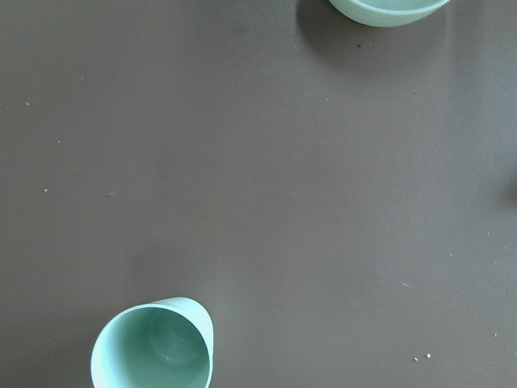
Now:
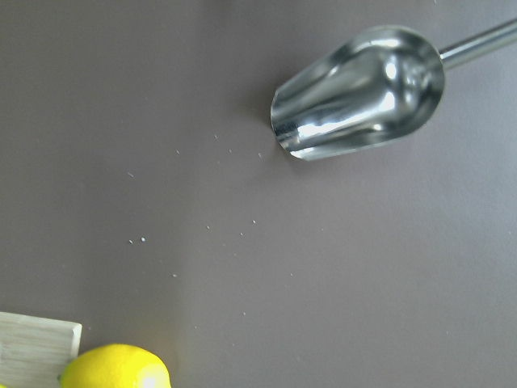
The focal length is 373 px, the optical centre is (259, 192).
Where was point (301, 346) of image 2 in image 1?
out of view
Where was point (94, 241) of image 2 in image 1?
[377, 362]
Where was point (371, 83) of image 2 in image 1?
out of view
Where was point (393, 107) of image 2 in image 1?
out of view
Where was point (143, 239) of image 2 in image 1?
[428, 355]
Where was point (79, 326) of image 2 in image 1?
out of view
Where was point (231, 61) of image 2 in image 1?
[490, 153]
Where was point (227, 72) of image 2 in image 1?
[488, 165]
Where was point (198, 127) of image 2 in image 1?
[468, 226]
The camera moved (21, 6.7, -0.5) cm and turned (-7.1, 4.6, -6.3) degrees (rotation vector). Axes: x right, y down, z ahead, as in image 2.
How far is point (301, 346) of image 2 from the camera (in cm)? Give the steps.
In image 1: out of view, so can't triangulate
Depth ≈ 36.0 cm
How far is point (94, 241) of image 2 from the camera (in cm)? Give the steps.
In image 1: (377, 362)
Lens distortion: small
Without the rotation = (377, 362) rotated by (7.1, -4.6, 6.3) degrees = (325, 316)
Shift in x = 325 − 94 = 231 px
Pixels from centre = 325 − 259 = 66 px
Depth = (focal length × move right − pixels from centre × move ahead) / shift = (373 × 21 − 66 × (-0.5)) / 231 = (7833 − (-33)) / 231 = 7866 / 231 = 34.1 cm
